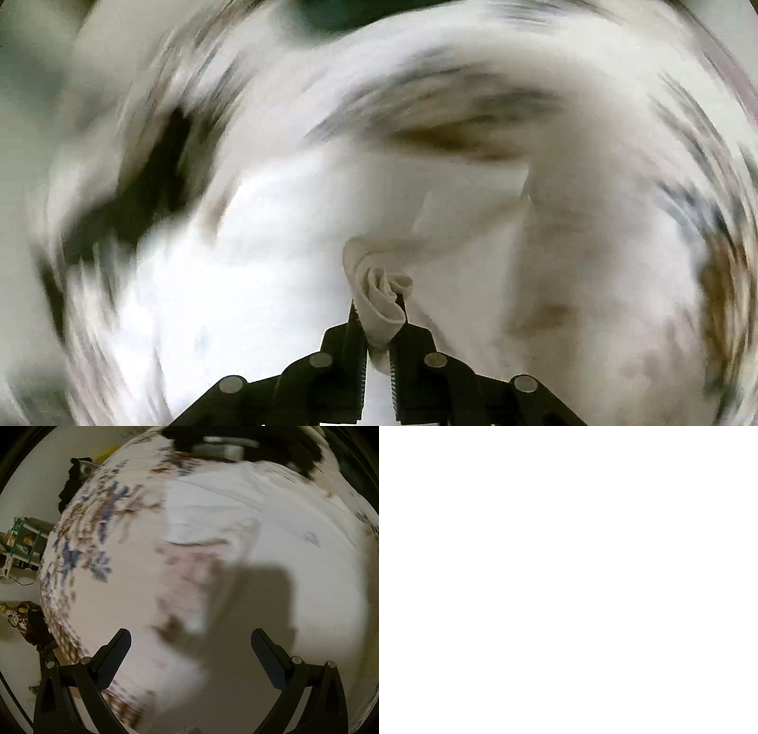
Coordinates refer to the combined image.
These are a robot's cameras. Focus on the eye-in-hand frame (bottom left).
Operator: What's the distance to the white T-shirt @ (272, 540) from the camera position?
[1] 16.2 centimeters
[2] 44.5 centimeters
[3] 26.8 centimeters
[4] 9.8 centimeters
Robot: 1
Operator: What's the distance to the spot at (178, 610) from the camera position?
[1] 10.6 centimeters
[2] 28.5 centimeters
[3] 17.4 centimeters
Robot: 3
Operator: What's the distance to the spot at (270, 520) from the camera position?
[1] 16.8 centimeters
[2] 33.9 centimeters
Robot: 1
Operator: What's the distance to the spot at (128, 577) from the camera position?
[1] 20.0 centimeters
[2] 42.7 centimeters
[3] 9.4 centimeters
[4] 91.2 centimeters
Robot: 1
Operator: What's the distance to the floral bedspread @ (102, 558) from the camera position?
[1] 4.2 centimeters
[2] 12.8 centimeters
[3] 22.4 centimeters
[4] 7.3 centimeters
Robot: 3
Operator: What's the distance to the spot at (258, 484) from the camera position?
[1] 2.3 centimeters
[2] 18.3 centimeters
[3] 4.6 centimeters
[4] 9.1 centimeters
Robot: 2
